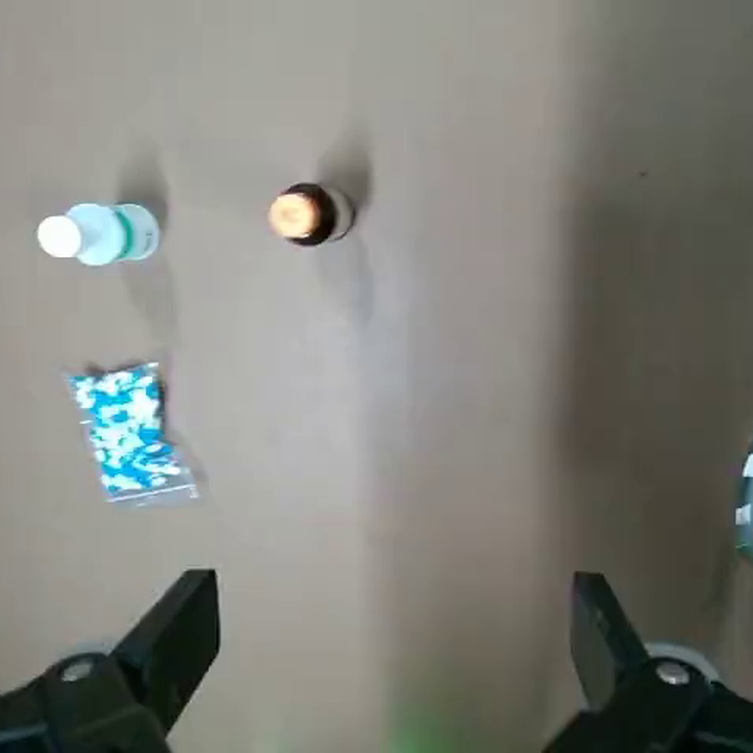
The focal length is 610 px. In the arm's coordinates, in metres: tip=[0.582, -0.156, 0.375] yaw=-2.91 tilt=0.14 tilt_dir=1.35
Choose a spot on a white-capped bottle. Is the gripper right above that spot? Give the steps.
White-capped bottle: pixel (94, 234)
Spot straight below the gripper: (455, 334)
Error right in the picture ≈ -0.261 m
Error up in the picture ≈ 0.086 m
Picture right, in the arm's axes = (cos(yaw), sin(yaw)) = (cos(-2.91), sin(-2.91)) = (-0.973, -0.230)
Picture up, in the arm's axes = (-sin(yaw), cos(yaw)) = (0.230, -0.973)
Move = error right × picture right + error up × picture up = -0.261 × (-0.973, -0.230) + 0.086 × (0.230, -0.973) = (0.274, -0.024) m
Goal = tip + move = (0.582, -0.156) + (0.274, -0.024) = (0.856, -0.180) m
Length of the move = √(0.274² + (-0.024)²) = 0.275 m
Lined up (within 0.02 m)? 0.275 ≥ 0.02, so no
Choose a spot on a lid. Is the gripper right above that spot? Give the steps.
Lid: pixel (60, 239)
Spot straight below the gripper: (455, 334)
Error right in the picture ≈ -0.275 m
Error up in the picture ≈ 0.083 m
Picture right, in the arm's axes = (cos(yaw), sin(yaw)) = (cos(-2.91), sin(-2.91)) = (-0.973, -0.230)
Picture up, in the arm's axes = (-sin(yaw), cos(yaw)) = (0.230, -0.973)
Move = error right × picture right + error up × picture up = -0.275 × (-0.973, -0.230) + 0.083 × (0.230, -0.973) = (0.287, -0.018) m
Goal = tip + move = (0.582, -0.156) + (0.287, -0.018) = (0.869, -0.174) m
Length of the move = √(0.287² + (-0.018)²) = 0.288 m
Lined up (within 0.02 m)? 0.288 ≥ 0.02, so no
